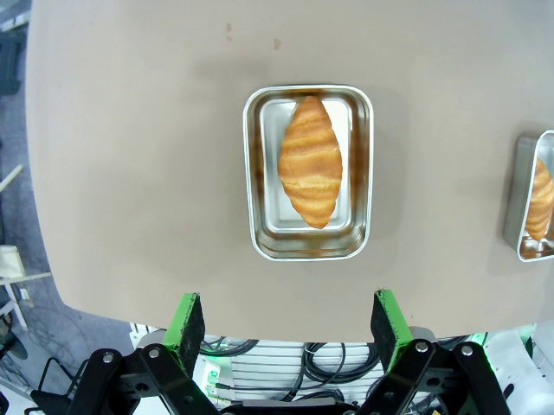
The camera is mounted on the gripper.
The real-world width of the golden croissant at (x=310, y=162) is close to 2.5 in.
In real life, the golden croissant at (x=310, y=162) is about 4.9 in long.
